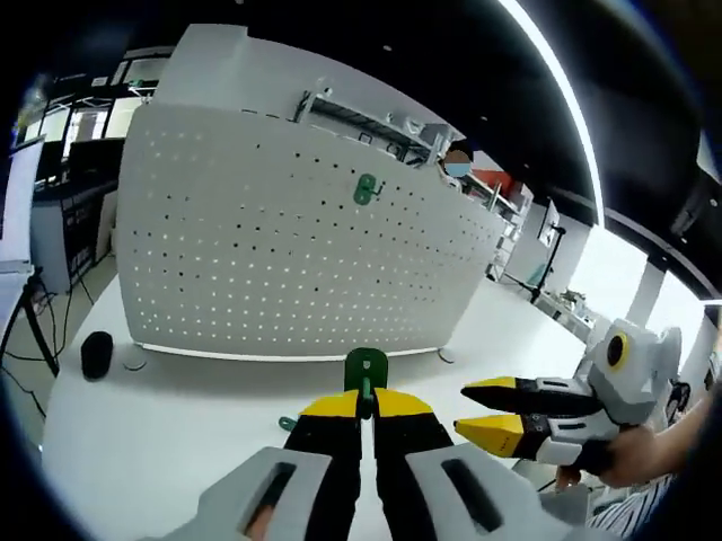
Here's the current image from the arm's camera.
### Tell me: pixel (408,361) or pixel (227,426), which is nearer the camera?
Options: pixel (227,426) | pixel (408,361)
pixel (227,426)

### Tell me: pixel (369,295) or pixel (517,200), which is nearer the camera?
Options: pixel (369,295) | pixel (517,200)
pixel (369,295)

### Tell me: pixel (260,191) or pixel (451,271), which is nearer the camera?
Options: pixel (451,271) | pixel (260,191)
pixel (260,191)

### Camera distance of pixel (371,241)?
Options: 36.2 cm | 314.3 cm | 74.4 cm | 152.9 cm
36.2 cm

